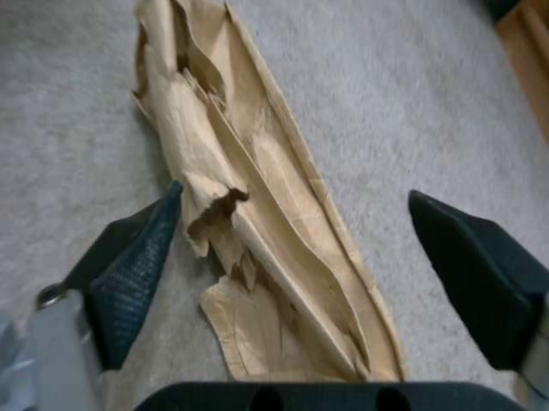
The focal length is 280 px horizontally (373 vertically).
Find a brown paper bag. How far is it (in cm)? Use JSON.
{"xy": [273, 244], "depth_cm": 11.4}
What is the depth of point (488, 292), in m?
0.078
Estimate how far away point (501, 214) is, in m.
0.351
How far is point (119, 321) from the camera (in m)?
0.075
